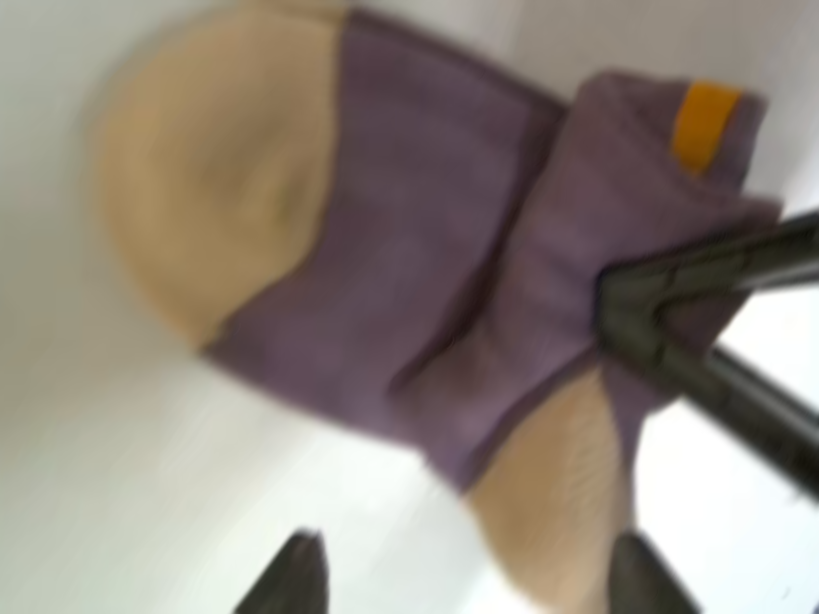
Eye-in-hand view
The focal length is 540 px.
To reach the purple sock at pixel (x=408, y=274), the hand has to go left.
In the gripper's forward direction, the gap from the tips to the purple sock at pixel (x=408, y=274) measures 5.5 centimetres.
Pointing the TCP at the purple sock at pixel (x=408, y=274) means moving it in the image up.
